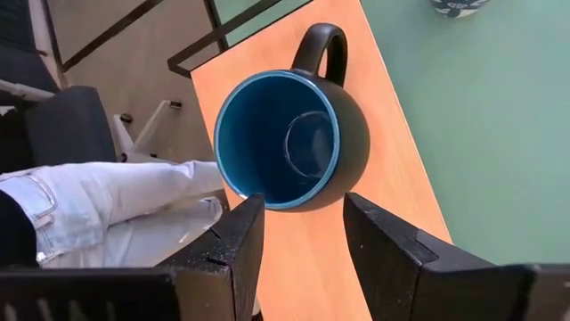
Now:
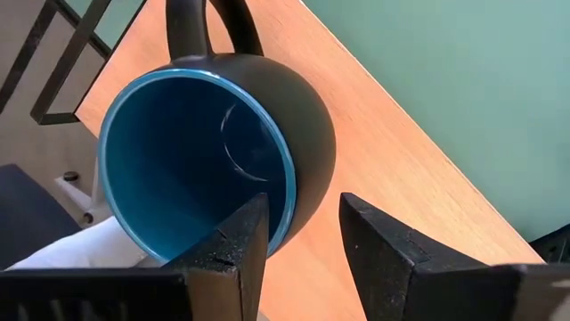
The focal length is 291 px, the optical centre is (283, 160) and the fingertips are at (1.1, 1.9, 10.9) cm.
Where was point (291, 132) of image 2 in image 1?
[345, 142]
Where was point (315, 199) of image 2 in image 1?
[337, 192]
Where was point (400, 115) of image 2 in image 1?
[417, 165]
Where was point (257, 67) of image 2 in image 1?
[340, 93]
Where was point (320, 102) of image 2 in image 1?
[367, 133]
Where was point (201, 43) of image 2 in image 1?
[314, 65]
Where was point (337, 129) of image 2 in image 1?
[371, 155]
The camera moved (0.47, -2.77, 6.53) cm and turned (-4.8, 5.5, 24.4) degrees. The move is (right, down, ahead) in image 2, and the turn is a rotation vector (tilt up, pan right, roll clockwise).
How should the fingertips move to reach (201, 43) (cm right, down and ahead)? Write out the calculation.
Same point in image 1: (314, 65)
Lens distortion: small
With the camera's turn undone = (314, 65) rotated by (4.8, -5.5, -24.4) degrees = (239, 39)
Parallax in x = 239 - 201 = 38 px
Pixels from centre = 239 - 283 = -44 px
Depth = (focal length * move right - pixels from centre * move ahead) / parallax = (291 * 0.47 - (-44) * 6.53) / 38 = (136.77 - (-287.32)) / 38 = 424.09 / 38 = 11.2 cm
Right of the camera = (x - centre x) * depth / focal length = (201 - 283) * 11.2 / 291 = -3.2 cm
Down from the camera = (y - centre y) * depth / focal length = (43 - 160) * 11.2 / 291 = -4.5 cm
Offset = (right, down, depth) - fingertips = (-3.2, -4.5, 11.2) - (1.1, 1.9, 10.9) = (-4.3, -6.4, 0.3) cm
Between the fingers? no
